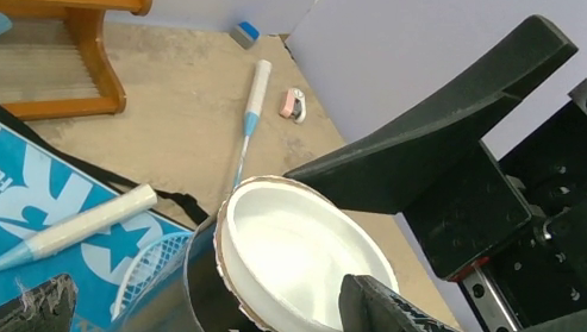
The nearer to the camera, of the spot at pixel 475,298 and the spot at pixel 347,48, is the spot at pixel 475,298.
Along the depth axis, the spot at pixel 76,169 lies beyond the spot at pixel 194,284 by 16.4 in.
The spot at pixel 313,175 sits deeper in the scene than the spot at pixel 150,329, by 1.1 in.
From where the picture was taken, the spot at pixel 51,270 is about 19.4 in away.
The Euclidean distance from the spot at pixel 347,48 to the spot at pixel 76,169 measures 23.9 in.
The segment joining the spot at pixel 150,329 and the spot at pixel 194,284 has a length of 1.3 in.
